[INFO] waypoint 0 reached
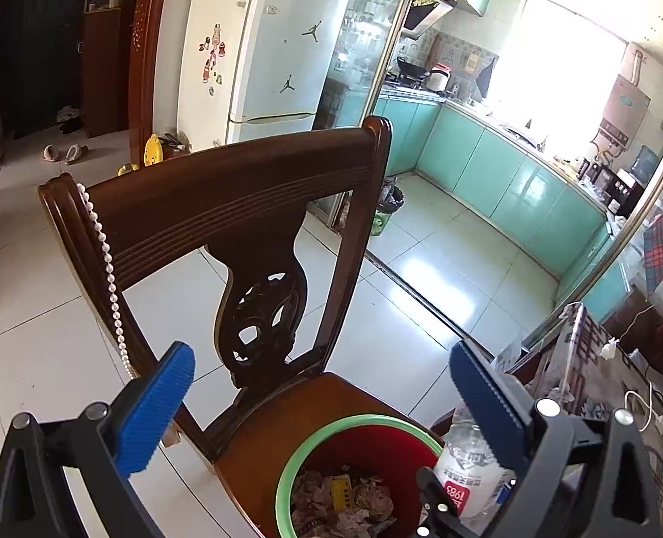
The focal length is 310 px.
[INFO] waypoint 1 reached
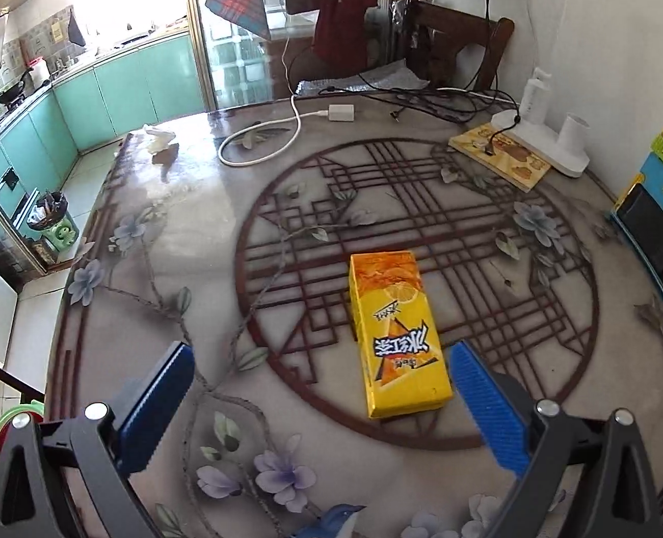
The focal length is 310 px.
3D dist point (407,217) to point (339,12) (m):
0.799
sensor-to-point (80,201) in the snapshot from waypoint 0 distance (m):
0.152
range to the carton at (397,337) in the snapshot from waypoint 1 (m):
0.221
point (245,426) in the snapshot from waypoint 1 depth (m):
0.215
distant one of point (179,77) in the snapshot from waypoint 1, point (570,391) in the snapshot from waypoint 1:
point (179,77) in the snapshot from waypoint 1
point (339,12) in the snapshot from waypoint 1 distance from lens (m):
0.711
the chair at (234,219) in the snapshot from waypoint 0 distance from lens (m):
0.294
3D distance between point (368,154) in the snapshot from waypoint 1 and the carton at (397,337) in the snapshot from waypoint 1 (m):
0.299
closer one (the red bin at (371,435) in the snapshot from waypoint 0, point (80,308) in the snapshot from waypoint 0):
red bin at (371,435) in the snapshot from waypoint 0
